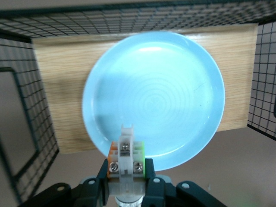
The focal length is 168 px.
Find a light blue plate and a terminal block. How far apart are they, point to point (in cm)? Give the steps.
Light blue plate: at (155, 99), depth ≈ 22.8 cm
Terminal block: at (126, 151), depth ≈ 12.4 cm
Offset across the image ≈ 5.3 cm
Depth offset = 22.8 − 12.4 = 10.4 cm
Total distance = √(offset across the image² + depth offset²) = √(5.3² + 10.4²) = 11.7 cm
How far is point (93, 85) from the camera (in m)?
0.201
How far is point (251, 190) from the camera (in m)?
0.559
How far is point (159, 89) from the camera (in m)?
0.225
